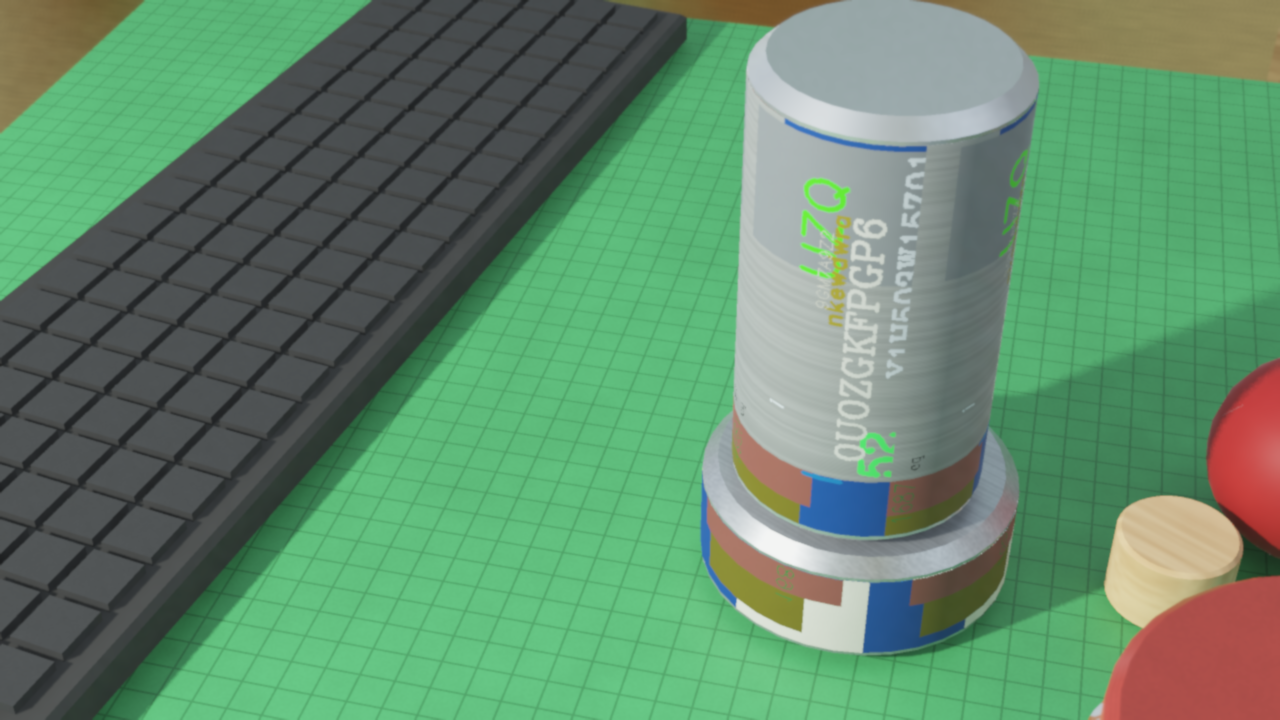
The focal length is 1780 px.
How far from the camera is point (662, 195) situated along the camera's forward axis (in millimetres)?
656

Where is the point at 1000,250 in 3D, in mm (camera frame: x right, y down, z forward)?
(83, -25, 411)

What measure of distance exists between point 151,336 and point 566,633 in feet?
0.571

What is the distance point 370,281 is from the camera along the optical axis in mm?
580

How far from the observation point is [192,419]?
527 mm

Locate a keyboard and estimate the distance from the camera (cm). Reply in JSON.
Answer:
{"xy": [269, 308], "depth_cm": 57.1}

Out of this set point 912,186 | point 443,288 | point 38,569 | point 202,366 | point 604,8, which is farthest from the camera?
point 604,8

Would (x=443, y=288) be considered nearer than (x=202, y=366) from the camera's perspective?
No

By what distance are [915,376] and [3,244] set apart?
0.360 m

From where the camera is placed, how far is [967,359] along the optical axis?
42.3 centimetres

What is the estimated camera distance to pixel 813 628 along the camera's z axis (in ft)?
1.514

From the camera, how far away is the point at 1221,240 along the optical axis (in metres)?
0.631

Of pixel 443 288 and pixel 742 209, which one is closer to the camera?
pixel 742 209

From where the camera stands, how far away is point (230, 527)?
0.492 metres

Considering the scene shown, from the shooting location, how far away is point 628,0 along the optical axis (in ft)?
8.950

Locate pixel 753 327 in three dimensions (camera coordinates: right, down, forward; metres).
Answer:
(0.027, -0.008, 0.432)

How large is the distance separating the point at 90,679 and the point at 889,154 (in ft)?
0.774

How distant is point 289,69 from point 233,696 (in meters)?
0.321
